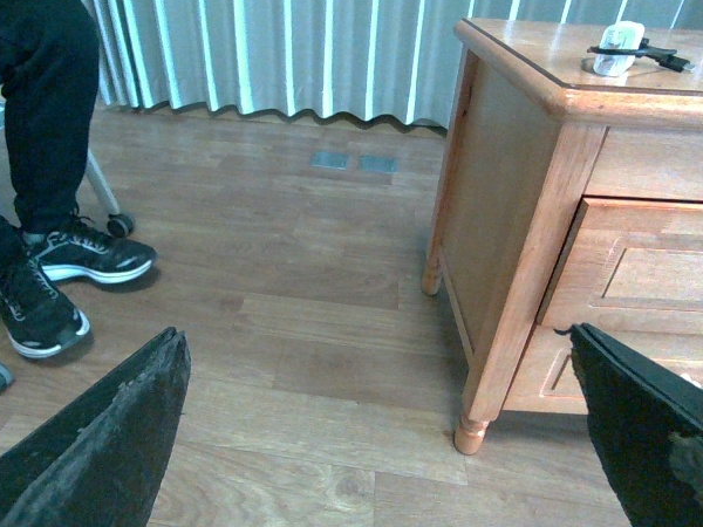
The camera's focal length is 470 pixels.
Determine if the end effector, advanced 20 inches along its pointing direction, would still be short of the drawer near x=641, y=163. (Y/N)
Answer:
N
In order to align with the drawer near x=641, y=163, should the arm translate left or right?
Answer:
right
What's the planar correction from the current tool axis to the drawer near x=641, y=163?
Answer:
right 10.2 inches; down 2.6 inches
